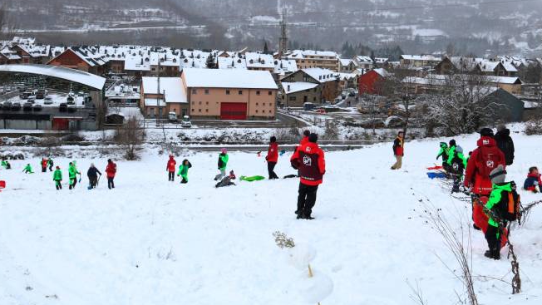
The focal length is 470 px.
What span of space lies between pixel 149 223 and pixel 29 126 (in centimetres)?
4525

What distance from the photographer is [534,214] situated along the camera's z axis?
803 centimetres

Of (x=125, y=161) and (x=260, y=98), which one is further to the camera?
(x=260, y=98)

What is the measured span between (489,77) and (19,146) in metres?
45.1

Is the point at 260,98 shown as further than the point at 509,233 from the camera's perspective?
Yes

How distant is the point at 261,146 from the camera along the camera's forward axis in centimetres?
4253

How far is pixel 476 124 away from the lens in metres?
38.9

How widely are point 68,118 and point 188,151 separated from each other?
18.9m

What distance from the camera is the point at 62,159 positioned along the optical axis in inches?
1318

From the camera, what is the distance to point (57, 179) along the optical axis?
17.8 meters

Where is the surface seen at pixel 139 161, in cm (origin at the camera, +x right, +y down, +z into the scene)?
(-945, 65, 3338)

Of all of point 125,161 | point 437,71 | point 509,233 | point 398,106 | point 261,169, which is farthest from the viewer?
point 437,71

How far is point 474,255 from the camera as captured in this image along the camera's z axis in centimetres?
664

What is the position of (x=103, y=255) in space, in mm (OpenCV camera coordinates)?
(-2820, 1734, 7815)

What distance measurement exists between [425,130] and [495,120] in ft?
24.6

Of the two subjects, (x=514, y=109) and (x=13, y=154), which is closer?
(x=13, y=154)

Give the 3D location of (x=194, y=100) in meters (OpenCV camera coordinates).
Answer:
(-10.23, -6.95, 62.16)

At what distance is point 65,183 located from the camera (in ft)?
67.5

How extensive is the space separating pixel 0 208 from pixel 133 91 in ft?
226

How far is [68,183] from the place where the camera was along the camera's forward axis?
20.5 metres

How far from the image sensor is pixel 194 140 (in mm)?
46370

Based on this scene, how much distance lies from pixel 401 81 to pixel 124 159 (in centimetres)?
3430

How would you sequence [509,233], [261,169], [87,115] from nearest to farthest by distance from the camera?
[509,233] < [261,169] < [87,115]
